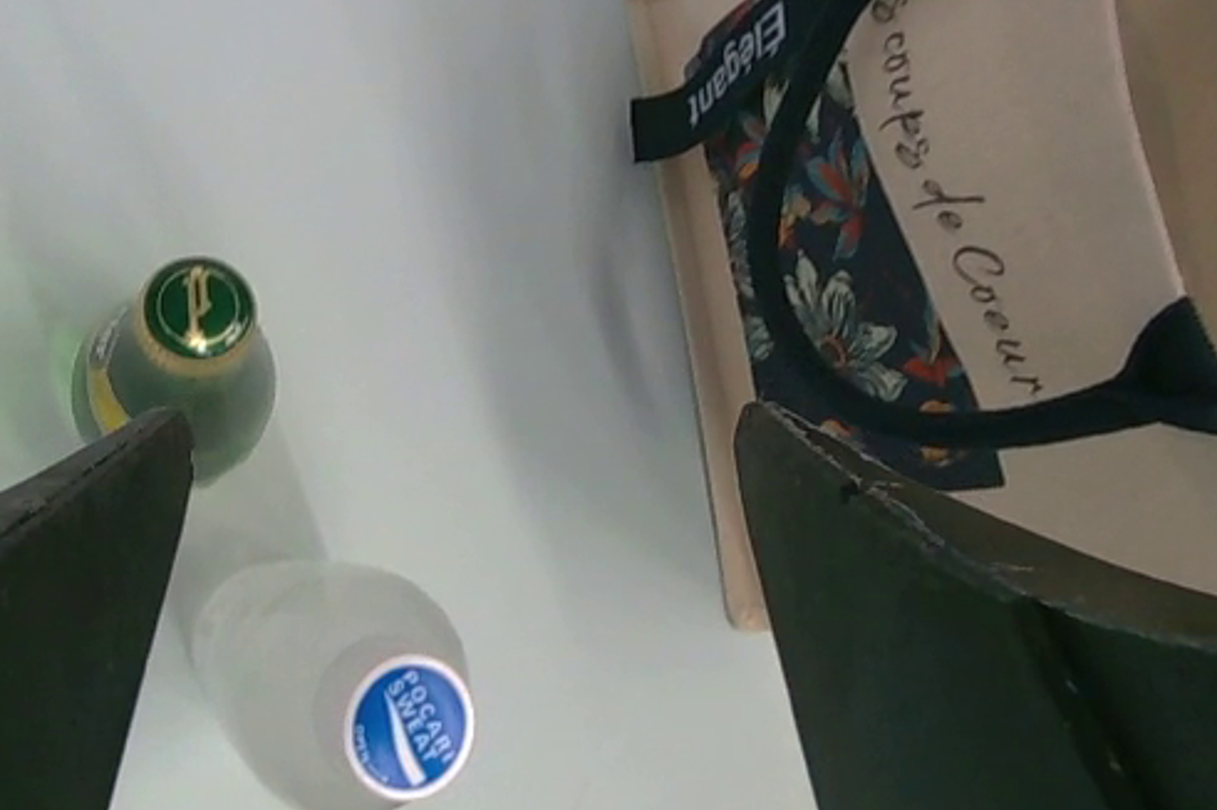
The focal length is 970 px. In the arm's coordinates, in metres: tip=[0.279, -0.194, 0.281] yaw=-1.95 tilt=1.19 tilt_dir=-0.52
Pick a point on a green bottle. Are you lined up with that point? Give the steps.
Green bottle: pixel (184, 350)
Spot straight below the gripper: (253, 532)
Error right in the picture ~ -0.038 m
Error up in the picture ~ 0.031 m
Picture right, in the arm's axes = (cos(yaw), sin(yaw)) = (cos(-1.95), sin(-1.95)) = (-0.370, -0.929)
Picture up, in the arm's axes = (-sin(yaw), cos(yaw)) = (0.929, -0.370)
Move = error right * picture right + error up * picture up = -0.038 * (-0.370, -0.929) + 0.031 * (0.929, -0.370) = (0.043, 0.024) m
Target = tip + move = (0.279, -0.194) + (0.043, 0.024) = (0.322, -0.170) m
Distance to move = sqrt(0.043**2 + 0.024**2) = 0.049 m
Lined up (within 0.02 m)? 0.049 >= 0.02, so no
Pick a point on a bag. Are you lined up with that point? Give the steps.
Bag: pixel (950, 135)
Spot straight below the gripper: (253, 532)
Error right in the picture ~ 0.197 m
Error up in the picture ~ 0.117 m
Picture right, in the arm's axes = (cos(yaw), sin(yaw)) = (cos(-1.95), sin(-1.95)) = (-0.370, -0.929)
Picture up, in the arm's axes = (-sin(yaw), cos(yaw)) = (0.929, -0.370)
Move = error right * picture right + error up * picture up = 0.197 * (-0.370, -0.929) + 0.117 * (0.929, -0.370) = (0.036, -0.226) m
Target = tip + move = (0.279, -0.194) + (0.036, -0.226) = (0.315, -0.420) m
Distance to move = sqrt(0.036**2 + (-0.226)**2) = 0.229 m
Lined up (within 0.02 m)? 0.229 >= 0.02, so no
